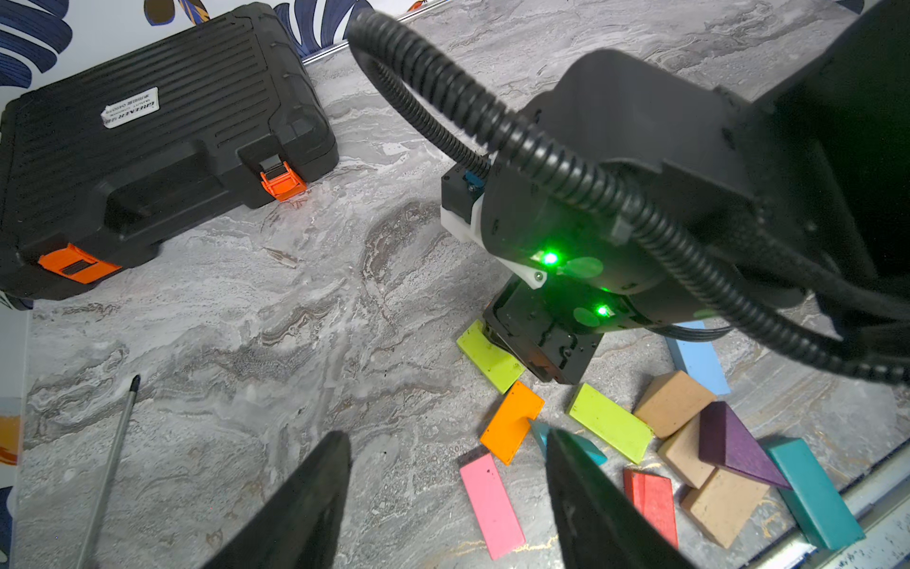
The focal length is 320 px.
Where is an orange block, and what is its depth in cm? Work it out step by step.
Pixel: (507, 431)
Opposite edges: (496, 413), (528, 432)
Size in the image = √((528 - 496)² + (432 - 413)²) = 37 px
Real size ≈ 3.0 cm
Distance = focal length × real size / size in the image = 320 × 3.0 / 37 = 25.9 cm
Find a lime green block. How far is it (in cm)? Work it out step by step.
Pixel: (595, 411)
Opposite edges: (600, 437), (622, 408)
Size in the image = √((622 - 600)² + (437 - 408)²) = 36 px
Real size ≈ 2.9 cm
Distance = focal length × real size / size in the image = 320 × 2.9 / 36 = 25.8 cm
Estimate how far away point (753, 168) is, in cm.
8.2
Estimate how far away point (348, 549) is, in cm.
25.8
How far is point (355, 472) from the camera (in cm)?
27.9
